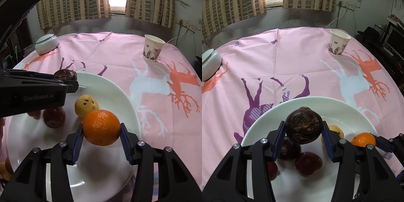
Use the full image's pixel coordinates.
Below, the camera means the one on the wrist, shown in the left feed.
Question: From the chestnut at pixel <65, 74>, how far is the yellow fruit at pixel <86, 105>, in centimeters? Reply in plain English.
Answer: The real-world distance between the chestnut at pixel <65, 74> and the yellow fruit at pixel <86, 105> is approximately 5.9 centimeters.

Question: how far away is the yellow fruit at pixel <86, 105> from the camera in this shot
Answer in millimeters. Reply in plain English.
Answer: Looking through the camera, the yellow fruit at pixel <86, 105> is about 139 millimeters away.

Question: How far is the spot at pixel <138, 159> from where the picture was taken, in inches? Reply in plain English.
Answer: The spot at pixel <138, 159> appears at a camera distance of 2.4 inches.

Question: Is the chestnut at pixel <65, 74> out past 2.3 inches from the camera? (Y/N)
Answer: Y.

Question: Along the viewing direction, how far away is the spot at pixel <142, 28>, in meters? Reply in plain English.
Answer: The estimated depth of the spot at pixel <142, 28> from the camera is 0.680 meters.

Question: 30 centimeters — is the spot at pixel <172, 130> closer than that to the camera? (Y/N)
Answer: Y.

